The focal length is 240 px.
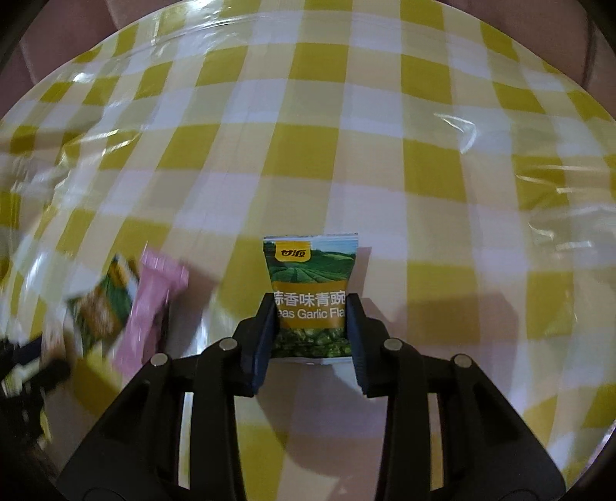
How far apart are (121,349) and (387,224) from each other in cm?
18.0

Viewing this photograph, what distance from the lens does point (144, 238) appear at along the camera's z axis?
0.145 metres

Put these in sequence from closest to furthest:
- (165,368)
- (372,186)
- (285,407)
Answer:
(165,368) < (285,407) < (372,186)

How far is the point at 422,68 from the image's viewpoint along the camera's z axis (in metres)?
0.169

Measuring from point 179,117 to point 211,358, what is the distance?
0.238m

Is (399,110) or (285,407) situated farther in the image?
(399,110)

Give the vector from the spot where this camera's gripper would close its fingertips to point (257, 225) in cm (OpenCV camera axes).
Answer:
(-3.4, -4.7, 1.6)

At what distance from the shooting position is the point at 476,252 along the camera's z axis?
131 mm

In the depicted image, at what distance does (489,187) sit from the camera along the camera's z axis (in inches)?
5.88

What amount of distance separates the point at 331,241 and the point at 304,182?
0.218ft

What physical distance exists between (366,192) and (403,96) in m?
0.113

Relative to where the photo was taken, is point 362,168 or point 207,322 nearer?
point 207,322

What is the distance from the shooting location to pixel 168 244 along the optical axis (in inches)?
5.57

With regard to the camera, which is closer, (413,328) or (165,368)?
(165,368)

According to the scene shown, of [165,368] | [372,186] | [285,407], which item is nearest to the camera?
[165,368]

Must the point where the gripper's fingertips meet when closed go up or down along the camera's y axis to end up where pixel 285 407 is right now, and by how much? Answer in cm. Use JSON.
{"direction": "down", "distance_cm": 5.3}

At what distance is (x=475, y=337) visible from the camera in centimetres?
10.7

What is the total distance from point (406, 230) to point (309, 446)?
0.464 ft

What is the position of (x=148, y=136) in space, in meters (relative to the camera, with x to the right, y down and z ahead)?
(-0.177, -0.115, 0.196)

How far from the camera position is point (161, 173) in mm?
172

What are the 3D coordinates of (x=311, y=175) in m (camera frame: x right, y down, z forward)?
(0.001, -0.046, 0.160)

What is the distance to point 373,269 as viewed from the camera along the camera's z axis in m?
0.130

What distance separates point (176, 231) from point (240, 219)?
0.157 feet

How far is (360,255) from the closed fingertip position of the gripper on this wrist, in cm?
4.0

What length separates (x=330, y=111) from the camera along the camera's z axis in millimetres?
179

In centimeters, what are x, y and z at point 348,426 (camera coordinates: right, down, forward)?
(2.1, 10.1, 10.0)

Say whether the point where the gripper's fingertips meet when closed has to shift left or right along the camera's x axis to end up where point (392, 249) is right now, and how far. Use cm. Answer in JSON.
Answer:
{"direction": "right", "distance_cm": 4.7}
